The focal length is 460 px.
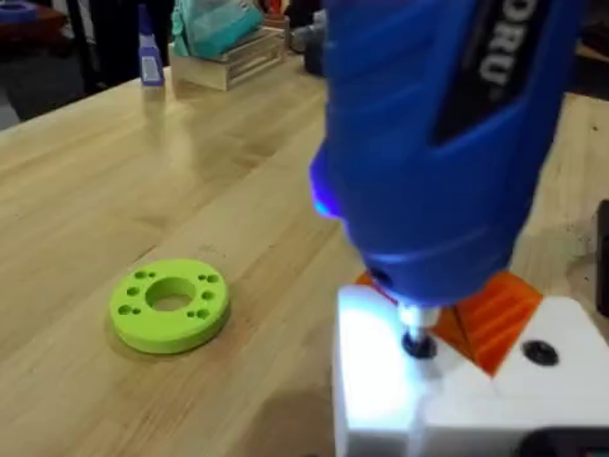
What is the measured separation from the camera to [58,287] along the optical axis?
39.2 cm

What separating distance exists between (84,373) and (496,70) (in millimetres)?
341

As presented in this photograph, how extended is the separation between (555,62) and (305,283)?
35.3cm

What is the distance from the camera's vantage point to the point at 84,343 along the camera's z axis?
1.143 ft

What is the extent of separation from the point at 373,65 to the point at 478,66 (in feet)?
0.052

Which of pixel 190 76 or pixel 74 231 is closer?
pixel 74 231

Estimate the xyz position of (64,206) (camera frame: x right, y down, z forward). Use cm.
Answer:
(-24.8, -2.3, 48.3)

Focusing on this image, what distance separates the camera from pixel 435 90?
0.070 meters

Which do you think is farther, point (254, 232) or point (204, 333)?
point (254, 232)

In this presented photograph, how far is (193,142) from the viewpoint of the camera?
1.993ft

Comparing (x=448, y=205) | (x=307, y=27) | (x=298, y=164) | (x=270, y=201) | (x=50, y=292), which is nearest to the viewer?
(x=448, y=205)

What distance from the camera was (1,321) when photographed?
0.361 metres

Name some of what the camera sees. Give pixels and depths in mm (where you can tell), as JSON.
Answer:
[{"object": "holder", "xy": [459, 380]}, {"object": "screwdriver", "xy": [447, 140], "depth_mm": 72}, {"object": "bright green ring", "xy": [169, 305]}]

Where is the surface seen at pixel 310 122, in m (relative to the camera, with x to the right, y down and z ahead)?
(0.009, -0.155, 0.678)

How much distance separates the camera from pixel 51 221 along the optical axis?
0.463 m

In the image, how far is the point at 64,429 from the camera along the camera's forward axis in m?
0.295

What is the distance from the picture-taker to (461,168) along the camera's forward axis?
0.074 meters

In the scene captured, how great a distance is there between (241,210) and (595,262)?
1.208 feet
